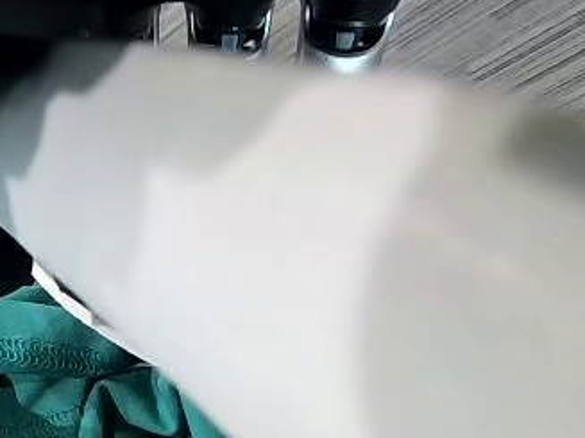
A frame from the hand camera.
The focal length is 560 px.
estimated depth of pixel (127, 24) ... 6.7 centimeters.
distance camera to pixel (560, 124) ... 5.2 centimeters.
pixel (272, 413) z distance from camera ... 5.7 centimeters.
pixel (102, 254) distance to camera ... 6.4 centimeters.
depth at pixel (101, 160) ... 6.4 centimeters.
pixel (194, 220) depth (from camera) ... 5.9 centimeters.
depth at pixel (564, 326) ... 4.9 centimeters.
